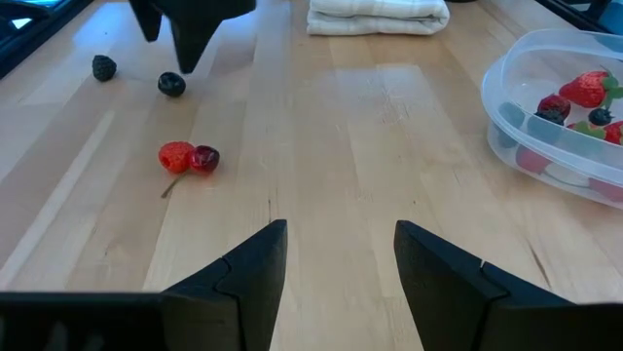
Relative to the camera, what is the 3D location of the dark berry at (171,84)? Give three values in mm along the axes x right, y down, z forward. -> (-140, -93, 308)
From the gripper camera's point of view, where exactly is the red cherry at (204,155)? Please answer with x, y, z in mm using the axes x right, y down, z forward. -> (-82, -18, 236)
camera frame is x right, y down, z forward. where is the blackberry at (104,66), in mm? -> (-227, -121, 338)
